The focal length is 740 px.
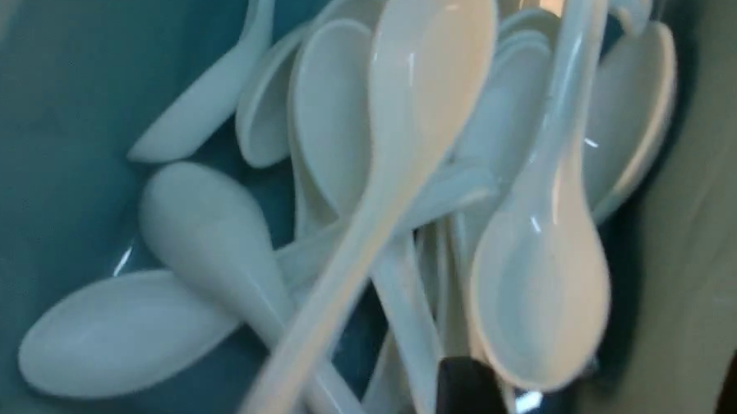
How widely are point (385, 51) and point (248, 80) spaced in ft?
0.16

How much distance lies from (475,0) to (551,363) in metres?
0.10

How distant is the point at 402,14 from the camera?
214 mm

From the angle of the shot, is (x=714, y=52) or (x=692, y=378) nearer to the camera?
(x=692, y=378)

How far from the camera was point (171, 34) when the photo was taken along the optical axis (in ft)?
0.80

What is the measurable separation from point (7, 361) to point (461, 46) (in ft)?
0.50

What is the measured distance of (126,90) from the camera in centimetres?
23.1

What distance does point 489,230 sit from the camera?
207 millimetres

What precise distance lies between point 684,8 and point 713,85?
4.7 centimetres

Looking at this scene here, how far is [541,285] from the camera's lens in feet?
0.67

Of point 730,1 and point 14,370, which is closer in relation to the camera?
point 14,370

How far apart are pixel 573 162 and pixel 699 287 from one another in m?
0.05

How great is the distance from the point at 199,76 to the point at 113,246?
65 millimetres

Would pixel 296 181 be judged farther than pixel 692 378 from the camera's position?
Yes

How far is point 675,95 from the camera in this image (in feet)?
0.80

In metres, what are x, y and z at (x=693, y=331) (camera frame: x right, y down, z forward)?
(0.083, 0.032, 0.195)

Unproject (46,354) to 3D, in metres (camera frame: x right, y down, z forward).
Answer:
(-0.089, 0.041, 0.203)

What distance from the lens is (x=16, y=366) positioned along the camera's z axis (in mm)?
202

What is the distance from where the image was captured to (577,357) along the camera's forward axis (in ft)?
0.65

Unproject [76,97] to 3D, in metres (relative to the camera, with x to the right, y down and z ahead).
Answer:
(-0.085, -0.032, 0.214)

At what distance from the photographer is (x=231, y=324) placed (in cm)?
21.1
